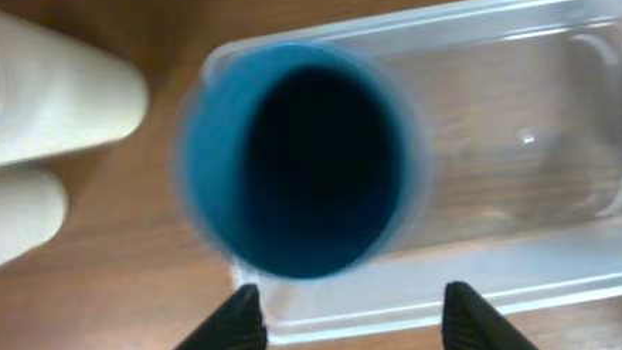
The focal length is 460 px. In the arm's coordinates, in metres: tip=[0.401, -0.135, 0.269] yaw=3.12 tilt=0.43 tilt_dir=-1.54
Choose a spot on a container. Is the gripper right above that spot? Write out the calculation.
Container: at (598, 201)
Going straight down, the gripper lands at: (363, 177)
Error right in the image ≈ 0.190 m
Error up in the image ≈ -0.018 m
Image right, in the arm's axes = (cos(yaw), sin(yaw)) = (cos(3.12), sin(3.12)) = (-1.000, 0.022)
Image up, in the arm's axes = (-sin(yaw), cos(yaw)) = (-0.022, -1.000)
Move = error right × image right + error up × image up = 0.190 × (-1.000, 0.022) + (-0.018) × (-0.022, -1.000) = (-0.190, 0.022) m
Target = tip + move = (0.401, -0.135) + (-0.190, 0.022) = (0.211, -0.113) m
Distance to move = √((-0.190)² + 0.022²) = 0.191 m
Lined up (within 0.02 m)? 0.191 ≥ 0.02, so no
